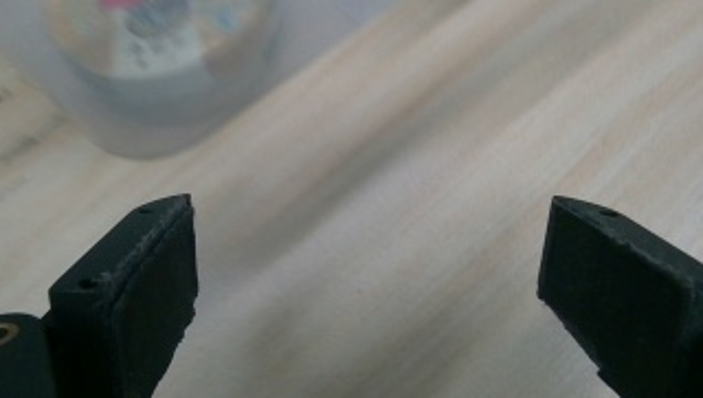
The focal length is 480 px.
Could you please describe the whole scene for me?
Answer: Two dark gripper jaws reach in from the left and right over a pale surface with a wood-like grain. At the top left, a blurry, translucent container appears to hold a round item with a colourful top. The space between the jaws is empty.
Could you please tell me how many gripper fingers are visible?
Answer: Two gripper fingers.
Is the spot at (161, 12) or is the point at (108, 352) the farther one from the camera?
Answer: the spot at (161, 12)
In terms of distance from the camera, does the point at (653, 280) exceed the point at (326, 388)?
Answer: no
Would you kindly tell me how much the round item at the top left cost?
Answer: Sorry, the photo can't tell me its price.
